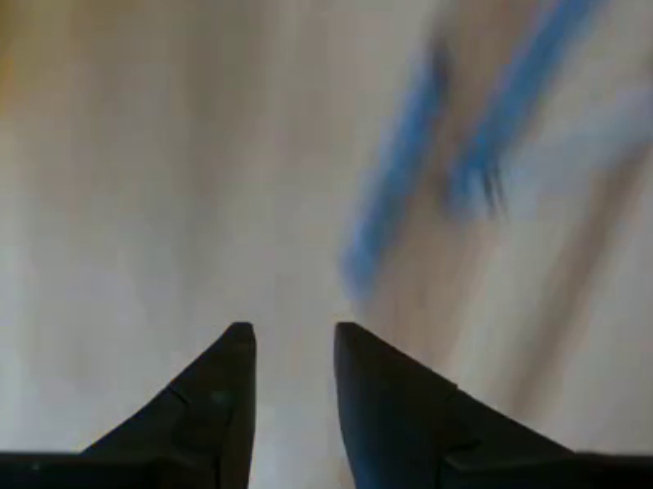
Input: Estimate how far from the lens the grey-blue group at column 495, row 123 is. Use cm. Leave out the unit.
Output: 19.2
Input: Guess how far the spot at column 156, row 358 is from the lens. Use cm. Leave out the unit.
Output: 21.4
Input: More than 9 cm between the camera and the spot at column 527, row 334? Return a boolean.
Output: True
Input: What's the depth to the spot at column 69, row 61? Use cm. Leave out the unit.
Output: 16.9
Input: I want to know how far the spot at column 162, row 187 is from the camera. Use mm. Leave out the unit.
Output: 188
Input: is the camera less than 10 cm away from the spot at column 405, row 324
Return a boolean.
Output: False
